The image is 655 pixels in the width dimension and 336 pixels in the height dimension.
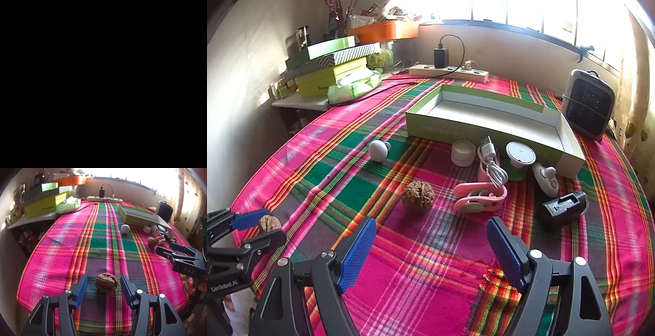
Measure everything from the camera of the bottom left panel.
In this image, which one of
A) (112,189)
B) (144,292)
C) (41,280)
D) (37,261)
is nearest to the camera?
(144,292)

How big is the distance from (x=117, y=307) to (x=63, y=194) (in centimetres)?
55.7

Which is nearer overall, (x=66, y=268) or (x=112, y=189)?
(x=66, y=268)

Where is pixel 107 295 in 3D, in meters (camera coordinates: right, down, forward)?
(0.005, 0.059, 0.111)

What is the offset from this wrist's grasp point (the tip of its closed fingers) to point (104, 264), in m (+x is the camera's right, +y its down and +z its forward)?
(0.001, -0.020, 0.016)

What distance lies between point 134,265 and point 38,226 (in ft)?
2.680

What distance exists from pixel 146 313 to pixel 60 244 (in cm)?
19.7

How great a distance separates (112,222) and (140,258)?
15.7cm

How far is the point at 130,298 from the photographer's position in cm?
6.9

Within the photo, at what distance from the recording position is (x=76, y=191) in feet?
1.454

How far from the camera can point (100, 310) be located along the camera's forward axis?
94 millimetres

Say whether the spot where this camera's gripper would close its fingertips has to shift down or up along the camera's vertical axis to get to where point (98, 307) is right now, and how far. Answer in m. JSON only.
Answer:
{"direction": "down", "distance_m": 0.039}

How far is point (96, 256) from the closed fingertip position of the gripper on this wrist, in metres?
0.045

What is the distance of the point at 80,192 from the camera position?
522 mm

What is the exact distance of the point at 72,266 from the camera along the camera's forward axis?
0.449 feet

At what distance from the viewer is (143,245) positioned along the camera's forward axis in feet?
0.627

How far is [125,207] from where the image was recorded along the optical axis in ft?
1.068

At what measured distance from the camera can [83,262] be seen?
0.144 meters

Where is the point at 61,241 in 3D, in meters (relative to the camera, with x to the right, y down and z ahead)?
(-0.103, -0.035, 0.173)

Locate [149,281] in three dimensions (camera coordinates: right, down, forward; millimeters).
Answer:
(89, 48, 129)

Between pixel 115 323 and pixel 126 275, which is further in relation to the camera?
pixel 126 275

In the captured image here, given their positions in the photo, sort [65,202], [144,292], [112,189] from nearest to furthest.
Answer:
[144,292] < [65,202] < [112,189]

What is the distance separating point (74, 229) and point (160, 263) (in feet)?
0.817

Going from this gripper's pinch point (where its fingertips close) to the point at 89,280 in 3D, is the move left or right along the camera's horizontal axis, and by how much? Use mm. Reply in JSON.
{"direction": "left", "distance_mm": 21}

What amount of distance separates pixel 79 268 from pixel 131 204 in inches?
25.42

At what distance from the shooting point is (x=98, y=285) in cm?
10.4
